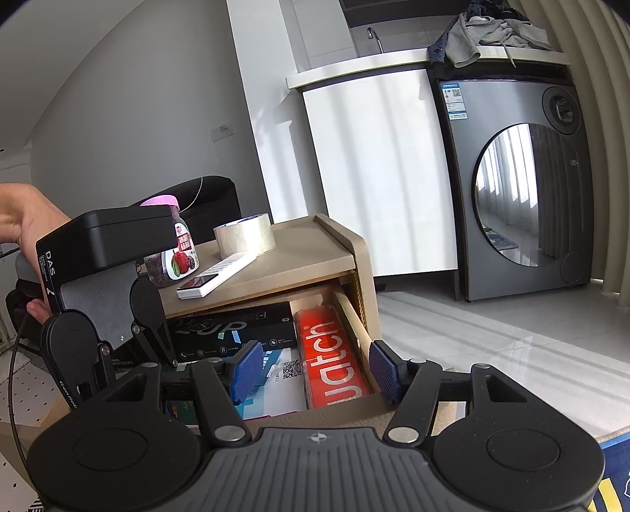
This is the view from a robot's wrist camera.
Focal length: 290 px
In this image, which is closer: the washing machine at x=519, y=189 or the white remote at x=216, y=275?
the white remote
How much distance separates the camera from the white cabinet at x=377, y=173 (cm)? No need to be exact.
95 centimetres
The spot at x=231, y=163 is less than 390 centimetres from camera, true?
yes
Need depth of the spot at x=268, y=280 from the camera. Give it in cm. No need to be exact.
31 centimetres
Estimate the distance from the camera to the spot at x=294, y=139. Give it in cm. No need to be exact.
108 centimetres
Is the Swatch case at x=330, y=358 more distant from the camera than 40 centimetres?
no
